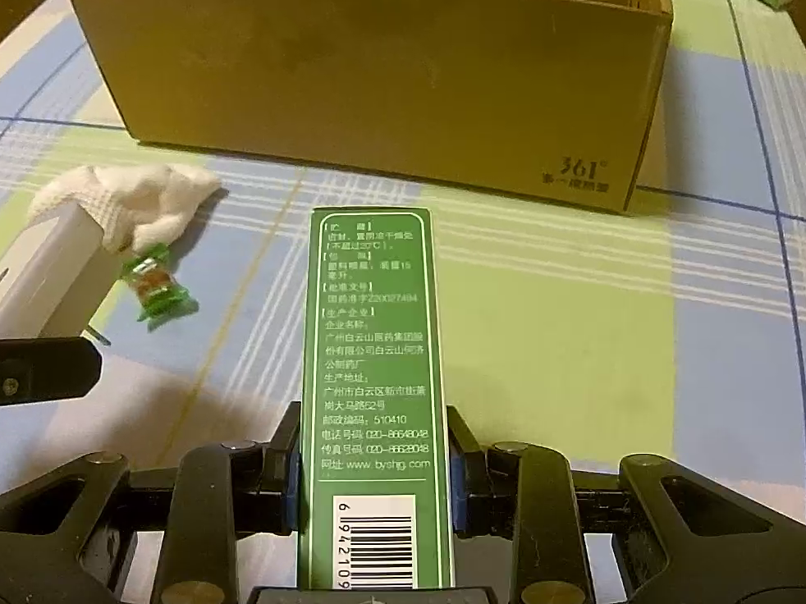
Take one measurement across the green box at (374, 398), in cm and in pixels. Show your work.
Physical size ≈ 2.6 cm
Endpoints: (303, 398), (442, 398)
Apparent size = 442 - 303 = 139 px
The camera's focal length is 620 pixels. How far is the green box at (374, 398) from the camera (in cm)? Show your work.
Distance = focal length * physical size / apparent size = 620 * 2.6 / 139 = 11.6 cm
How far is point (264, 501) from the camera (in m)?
0.095
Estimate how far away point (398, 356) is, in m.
0.118
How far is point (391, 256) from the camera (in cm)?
13.0
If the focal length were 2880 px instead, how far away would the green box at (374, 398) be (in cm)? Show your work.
Distance = focal length * physical size / apparent size = 2880 * 2.6 / 139 = 53.9 cm
